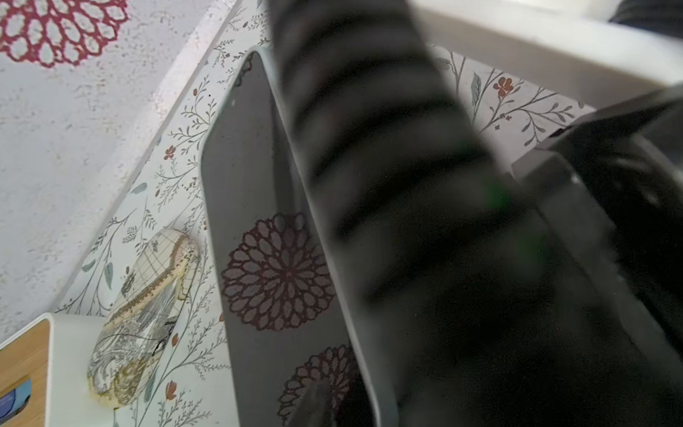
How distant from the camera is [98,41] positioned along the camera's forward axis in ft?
1.557

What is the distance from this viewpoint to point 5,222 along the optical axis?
478 mm

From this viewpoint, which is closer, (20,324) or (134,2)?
(134,2)

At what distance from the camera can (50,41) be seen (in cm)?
44.7

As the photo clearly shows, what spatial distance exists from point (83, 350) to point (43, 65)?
28.9 cm

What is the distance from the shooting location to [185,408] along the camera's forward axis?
1.234 ft

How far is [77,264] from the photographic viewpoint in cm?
53.3

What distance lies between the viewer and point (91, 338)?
1.411ft

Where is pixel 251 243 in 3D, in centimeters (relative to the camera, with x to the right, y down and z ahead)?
(-3.3, 1.0, 15.0)

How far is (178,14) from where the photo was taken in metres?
0.520

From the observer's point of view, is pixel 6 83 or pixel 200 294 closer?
pixel 200 294

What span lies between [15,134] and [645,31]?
0.572 metres

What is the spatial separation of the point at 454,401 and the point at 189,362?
15.49 inches

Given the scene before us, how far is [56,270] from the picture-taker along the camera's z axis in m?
0.530

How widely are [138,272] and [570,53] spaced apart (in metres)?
0.421

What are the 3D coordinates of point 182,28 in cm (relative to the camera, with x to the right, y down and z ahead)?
(-21.1, -23.5, 52.9)

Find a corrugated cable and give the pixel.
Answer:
(363, 109)

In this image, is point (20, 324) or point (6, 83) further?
point (20, 324)
